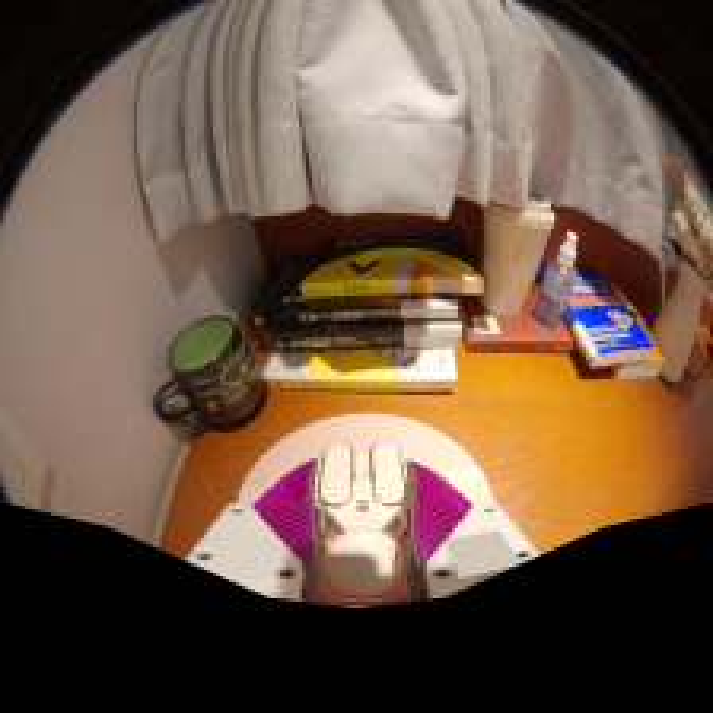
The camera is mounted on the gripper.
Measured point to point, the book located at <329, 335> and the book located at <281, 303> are 7.3 cm apart.
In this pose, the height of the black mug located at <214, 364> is 9.7 cm.
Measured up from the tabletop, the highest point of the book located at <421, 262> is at 9.4 cm.
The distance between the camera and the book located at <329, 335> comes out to 30.3 cm.
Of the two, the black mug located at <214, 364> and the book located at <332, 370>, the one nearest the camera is the black mug.
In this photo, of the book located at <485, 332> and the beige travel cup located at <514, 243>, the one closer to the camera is the beige travel cup.
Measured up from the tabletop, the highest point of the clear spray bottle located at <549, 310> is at 15.1 cm.
